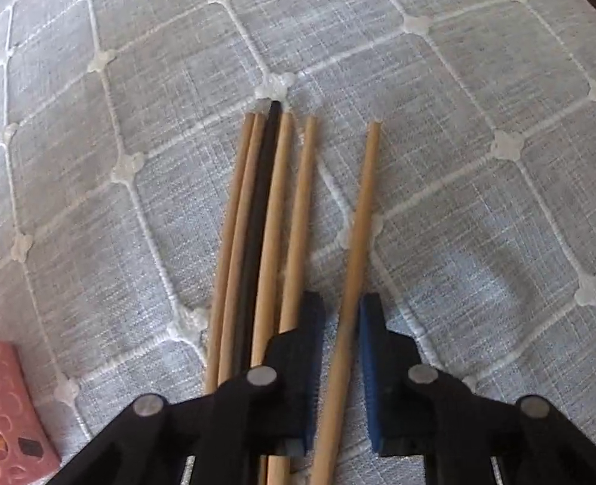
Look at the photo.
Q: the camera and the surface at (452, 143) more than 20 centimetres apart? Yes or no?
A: No
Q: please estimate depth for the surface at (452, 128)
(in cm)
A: 13.2 centimetres.
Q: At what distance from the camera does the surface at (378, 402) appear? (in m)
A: Roughly 0.074 metres.
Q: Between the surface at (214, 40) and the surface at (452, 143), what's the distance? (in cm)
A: Around 11.7 centimetres, point to point.
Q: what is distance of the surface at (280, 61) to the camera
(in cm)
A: 14.5 centimetres, roughly.
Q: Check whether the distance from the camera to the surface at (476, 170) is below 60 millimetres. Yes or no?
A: No
